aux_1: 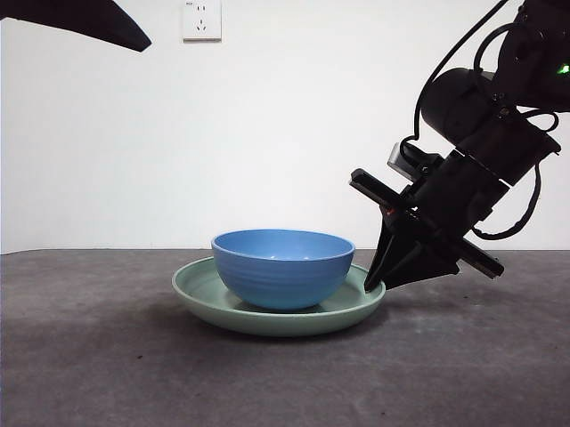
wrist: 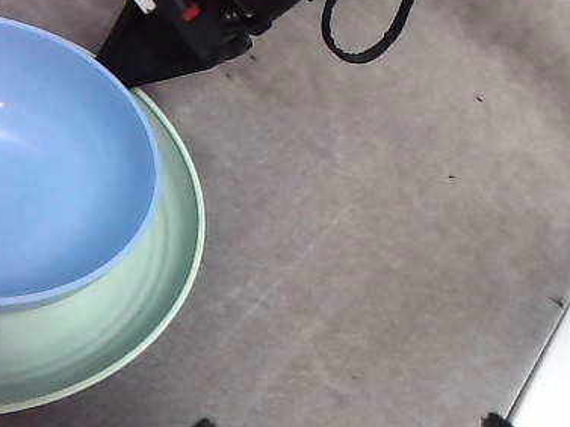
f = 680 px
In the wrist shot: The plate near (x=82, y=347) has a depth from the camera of 296 mm.
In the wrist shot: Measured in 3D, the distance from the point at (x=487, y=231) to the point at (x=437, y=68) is 135 mm.
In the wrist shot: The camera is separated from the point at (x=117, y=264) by 292 mm.
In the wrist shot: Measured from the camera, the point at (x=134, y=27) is 353 mm away.
